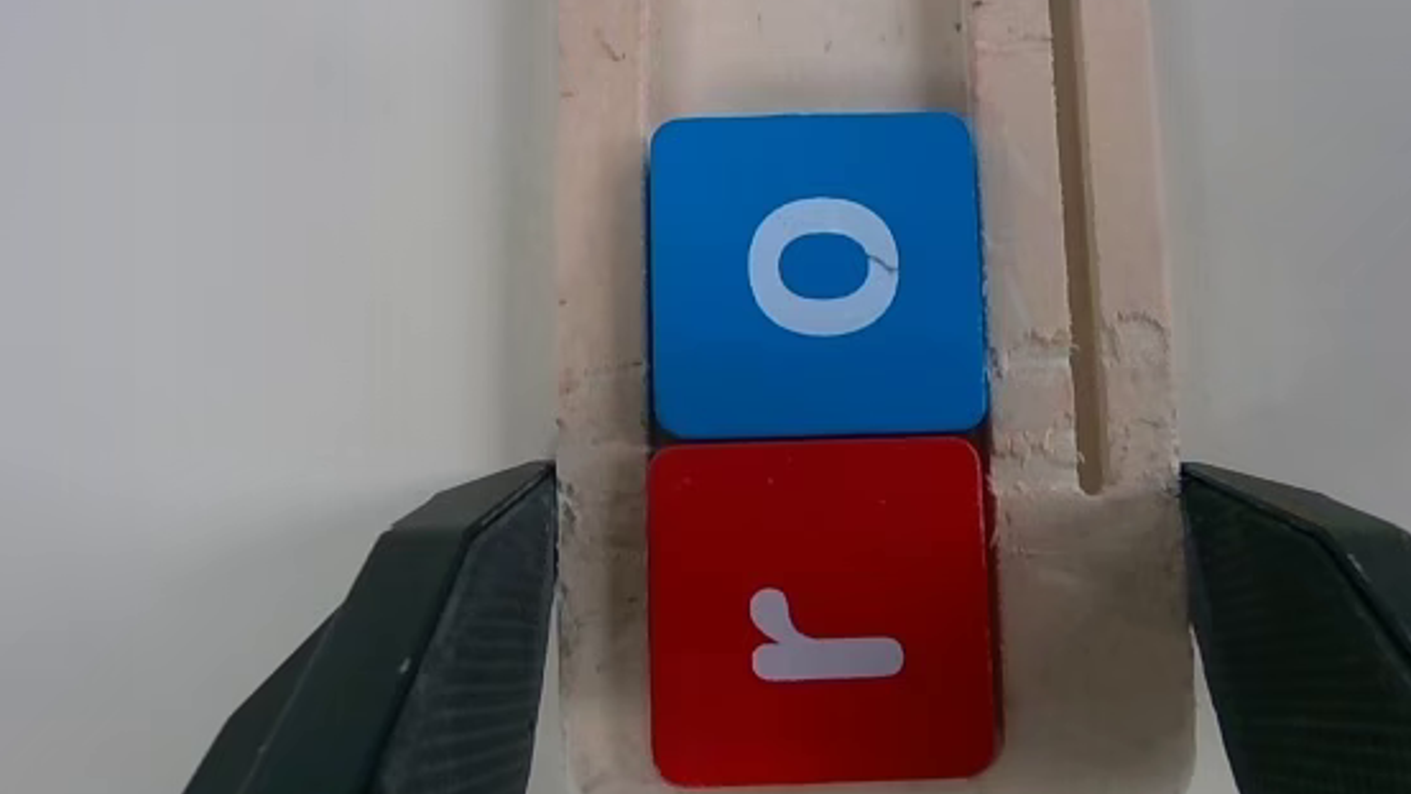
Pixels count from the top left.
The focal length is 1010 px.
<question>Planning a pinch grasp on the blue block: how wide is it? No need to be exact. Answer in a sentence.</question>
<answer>The blue block is roughly 32 mm across.</answer>
